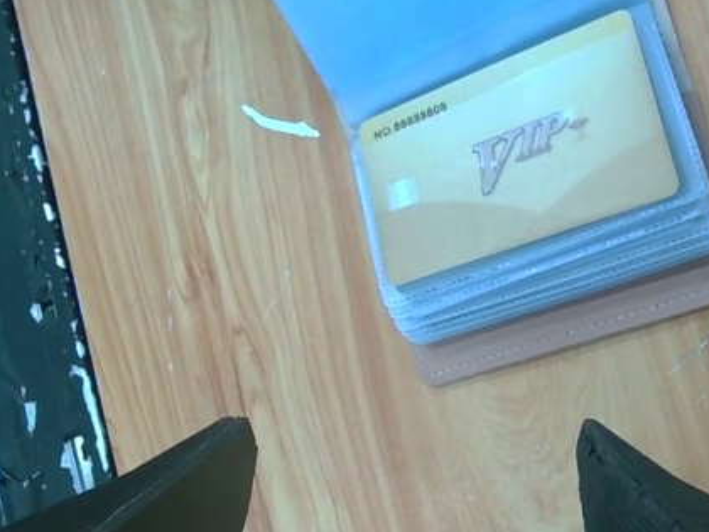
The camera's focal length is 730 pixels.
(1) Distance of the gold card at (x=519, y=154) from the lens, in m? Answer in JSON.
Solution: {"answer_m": 0.201}
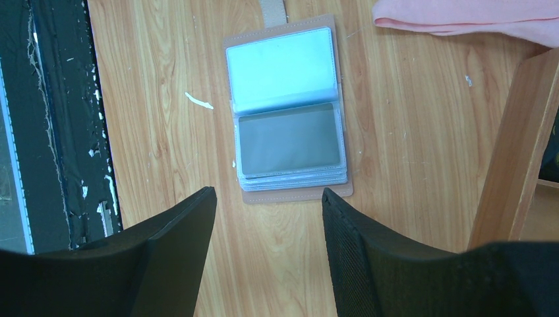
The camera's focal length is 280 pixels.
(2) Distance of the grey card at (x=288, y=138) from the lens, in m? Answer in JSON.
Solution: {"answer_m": 0.247}
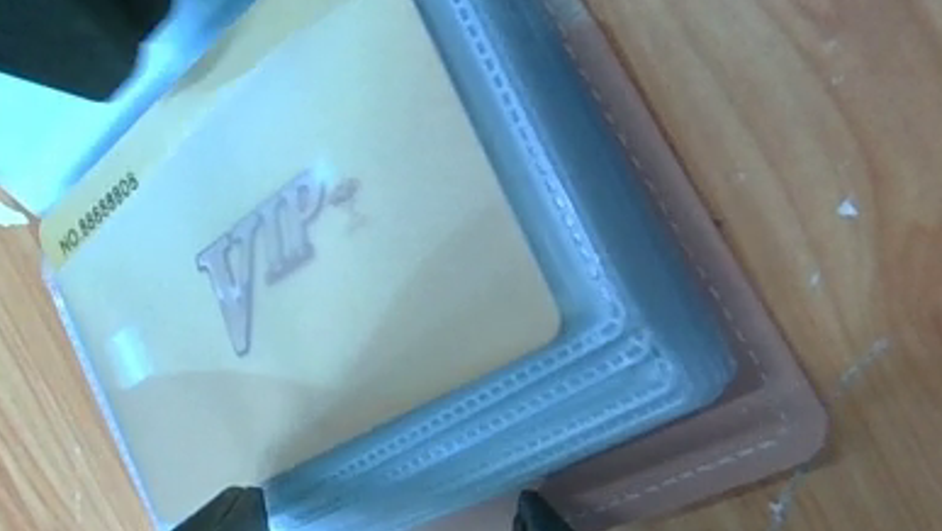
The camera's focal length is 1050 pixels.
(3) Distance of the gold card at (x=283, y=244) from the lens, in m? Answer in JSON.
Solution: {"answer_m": 0.136}
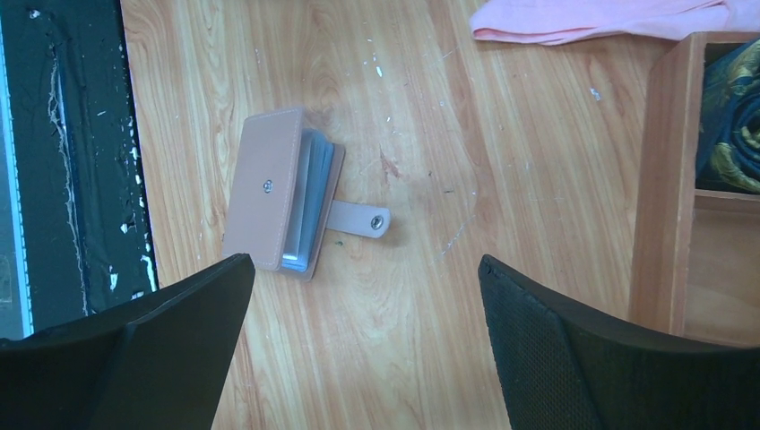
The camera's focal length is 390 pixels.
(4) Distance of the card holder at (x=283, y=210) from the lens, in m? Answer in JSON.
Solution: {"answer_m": 0.239}
